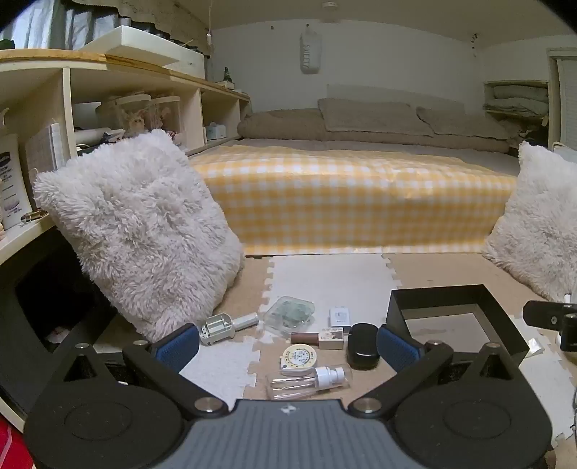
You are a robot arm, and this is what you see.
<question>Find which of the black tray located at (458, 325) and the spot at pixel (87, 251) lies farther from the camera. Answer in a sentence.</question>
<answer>The black tray located at (458, 325) is farther.</answer>
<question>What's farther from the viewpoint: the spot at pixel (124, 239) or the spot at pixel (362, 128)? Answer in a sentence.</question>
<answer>I think the spot at pixel (362, 128).</answer>
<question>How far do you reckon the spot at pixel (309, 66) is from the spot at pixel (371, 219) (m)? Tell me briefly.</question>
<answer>Roughly 1.598 m in a straight line.</answer>
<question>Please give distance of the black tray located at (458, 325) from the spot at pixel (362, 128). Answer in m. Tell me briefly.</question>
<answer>1.450 m</answer>
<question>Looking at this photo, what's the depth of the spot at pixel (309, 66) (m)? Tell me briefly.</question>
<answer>Close to 1.552 m.</answer>
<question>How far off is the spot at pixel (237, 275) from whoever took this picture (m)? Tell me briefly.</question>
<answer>0.635 m or so.</answer>
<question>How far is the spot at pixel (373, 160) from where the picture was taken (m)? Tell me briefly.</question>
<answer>Looks like 0.639 m.</answer>
